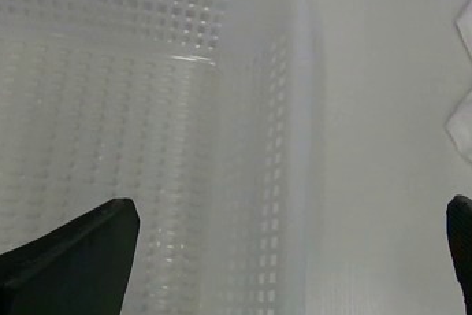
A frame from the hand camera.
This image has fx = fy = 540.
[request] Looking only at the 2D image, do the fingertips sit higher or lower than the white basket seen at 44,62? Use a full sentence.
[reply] In the 2D image, the fingertips appear lower than the white basket seen at 44,62.
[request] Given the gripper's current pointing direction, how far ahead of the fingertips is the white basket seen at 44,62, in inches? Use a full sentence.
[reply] Only counting the approach direction, the white basket seen at 44,62 is forward of the fingertip plane by 8.6 inches.
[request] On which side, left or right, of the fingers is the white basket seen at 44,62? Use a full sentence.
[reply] In this image, the white basket seen at 44,62 sits on the gripper's left.
